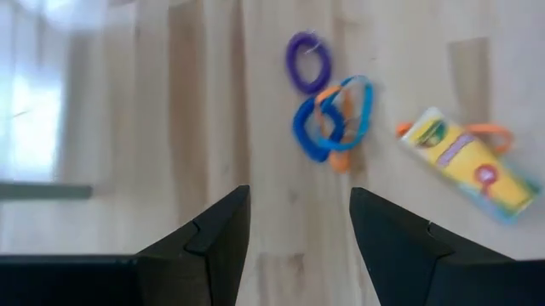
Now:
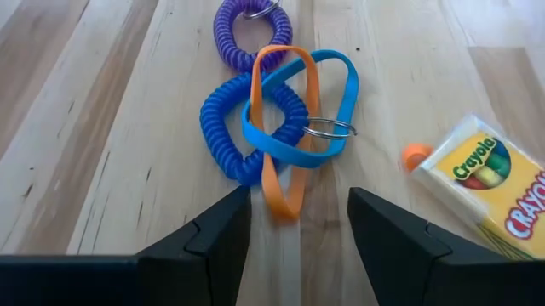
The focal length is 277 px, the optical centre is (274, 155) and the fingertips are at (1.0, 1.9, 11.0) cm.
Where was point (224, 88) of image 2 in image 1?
[300, 112]
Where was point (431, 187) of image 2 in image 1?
[405, 149]
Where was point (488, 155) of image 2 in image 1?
[436, 129]
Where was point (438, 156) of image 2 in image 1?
[411, 132]
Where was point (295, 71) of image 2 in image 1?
[337, 94]
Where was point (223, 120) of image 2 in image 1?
[303, 127]
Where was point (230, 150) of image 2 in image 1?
[310, 145]
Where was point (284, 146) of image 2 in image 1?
[336, 144]
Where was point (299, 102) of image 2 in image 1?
[340, 114]
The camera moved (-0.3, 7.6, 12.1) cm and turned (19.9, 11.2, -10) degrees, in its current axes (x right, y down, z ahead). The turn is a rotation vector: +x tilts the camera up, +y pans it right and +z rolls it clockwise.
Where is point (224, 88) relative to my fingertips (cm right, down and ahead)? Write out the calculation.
Same point in image 1: (300, 112)
Lens distortion: small
Without the rotation = (300, 112) rotated by (-19.9, -11.2, 10) degrees = (244, 209)
Shift in y = 209 - 88 = 121 px
Pixels from centre = 209 - 155 = 54 px
Depth = (focal length × move down - pixels from centre × move ahead) / shift = (277 × 7.6 - 54 × 12.1) / 121 = (2105.2 - 653.4) / 121 = 1451.8 / 121 = 12.0 cm
Right of the camera = (x - centre x) × depth / focal length = (224 - 274) × 12.0 / 277 = -2.2 cm
Down from the camera = (y - centre y) × depth / focal length = (88 - 155) × 12.0 / 277 = -2.9 cm
From the fingertips = (right, down, depth) - fingertips = (-2.2, -2.9, 12.0) - (1.0, 1.9, 11.0) = (-3.2, -4.8, 1.0) cm
Between the fingers? no
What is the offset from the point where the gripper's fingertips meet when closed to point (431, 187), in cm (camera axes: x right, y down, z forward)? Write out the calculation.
Same point in image 1: (405, 149)
Lens distortion: small
Without the rotation = (405, 149) rotated by (-19.9, -11.2, 10) degrees = (340, 264)
Shift in x = 340 - 431 = -91 px
Pixels from centre = 340 - 274 = 66 px
Depth = (focal length × move right - pixels from centre × move ahead) / shift = (277 × (-0.3) - 66 × 12.1) / (-91) = (-83.1 - 798.6) / (-91) = -881.7 / (-91) = 9.7 cm
Right of the camera = (x - centre x) × depth / focal length = (431 - 274) × 9.7 / 277 = 5.5 cm
Down from the camera = (y - centre y) × depth / focal length = (187 - 155) × 9.7 / 277 = 1.1 cm
From the fingertips = (right, down, depth) - fingertips = (5.5, 1.1, 9.7) - (1.0, 1.9, 11.0) = (4.5, -0.8, -1.3) cm
Between the fingers? maybe
